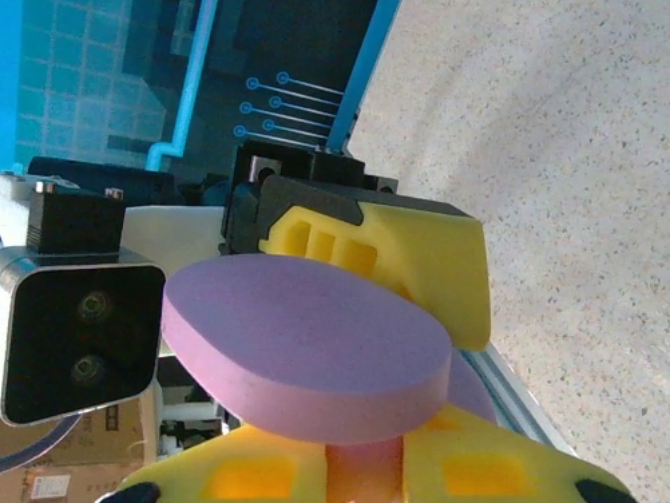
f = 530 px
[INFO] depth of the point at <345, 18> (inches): 28.0
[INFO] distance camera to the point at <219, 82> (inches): 28.1
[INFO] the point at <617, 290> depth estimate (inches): 13.6
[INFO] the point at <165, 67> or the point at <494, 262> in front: point at <494, 262>
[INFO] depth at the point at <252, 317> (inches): 3.4
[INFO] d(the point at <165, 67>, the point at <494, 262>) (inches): 19.5
